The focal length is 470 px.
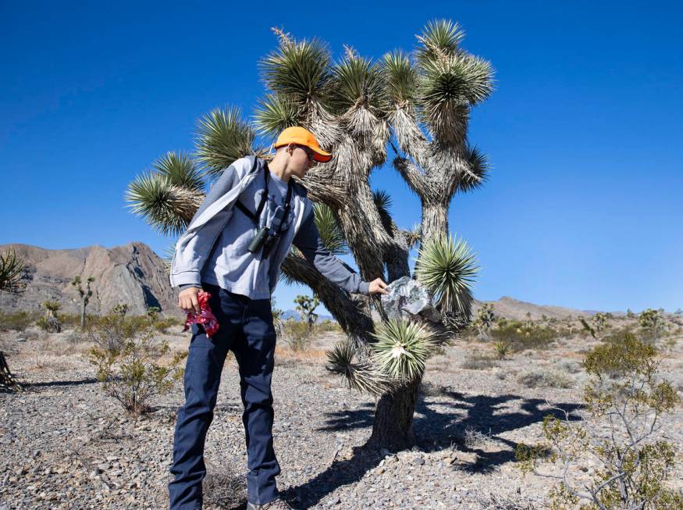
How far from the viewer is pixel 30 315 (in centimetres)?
2869

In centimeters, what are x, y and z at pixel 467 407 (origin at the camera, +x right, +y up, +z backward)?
(210, -252, -773)

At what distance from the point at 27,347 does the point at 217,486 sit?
583 inches

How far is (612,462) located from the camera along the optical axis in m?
2.80

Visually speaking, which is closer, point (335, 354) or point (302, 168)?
point (302, 168)

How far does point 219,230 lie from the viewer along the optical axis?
105 inches

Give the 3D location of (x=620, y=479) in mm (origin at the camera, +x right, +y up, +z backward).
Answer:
(1589, -1273, -2652)

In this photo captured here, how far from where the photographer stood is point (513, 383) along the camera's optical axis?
34.6ft

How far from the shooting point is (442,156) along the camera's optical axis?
497 cm

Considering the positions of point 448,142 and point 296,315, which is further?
point 296,315

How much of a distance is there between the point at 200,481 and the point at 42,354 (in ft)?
42.5

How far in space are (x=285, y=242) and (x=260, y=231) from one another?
254mm

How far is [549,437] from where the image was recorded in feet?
9.31

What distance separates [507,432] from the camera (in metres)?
6.02

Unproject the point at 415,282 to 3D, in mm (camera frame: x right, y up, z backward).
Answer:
(591, -218, -3717)

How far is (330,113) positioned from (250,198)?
2.95m

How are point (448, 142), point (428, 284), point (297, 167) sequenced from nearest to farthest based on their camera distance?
point (297, 167) → point (428, 284) → point (448, 142)

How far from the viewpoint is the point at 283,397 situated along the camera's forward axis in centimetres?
761

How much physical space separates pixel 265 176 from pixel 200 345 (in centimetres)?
108

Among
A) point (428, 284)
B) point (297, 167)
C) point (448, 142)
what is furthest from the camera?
point (448, 142)

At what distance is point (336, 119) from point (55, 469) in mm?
4146

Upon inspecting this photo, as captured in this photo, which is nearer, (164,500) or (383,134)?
(164,500)

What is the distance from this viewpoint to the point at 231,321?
2.68 m
